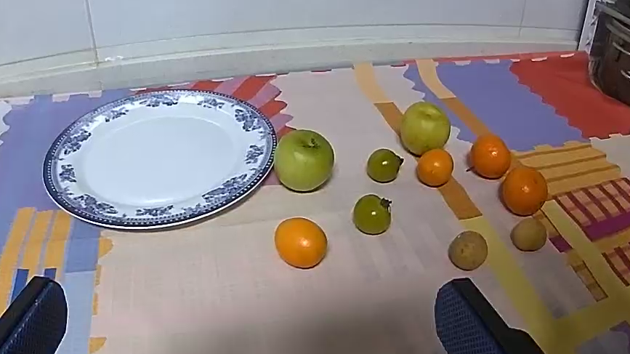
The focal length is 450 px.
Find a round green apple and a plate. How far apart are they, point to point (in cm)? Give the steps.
Round green apple: at (301, 161), depth ≈ 34.2 cm
Plate: at (160, 157), depth ≈ 41.1 cm
Gap in the image plane ≈ 12.3 cm
Depth gap = 41.1 - 34.2 = 6.9 cm
Distance = √(gap in the image plane² + depth gap²) = √(12.3² + 6.9²) = 14.1 cm
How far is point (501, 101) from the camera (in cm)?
48.6
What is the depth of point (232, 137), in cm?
43.2
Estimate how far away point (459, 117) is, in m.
0.460
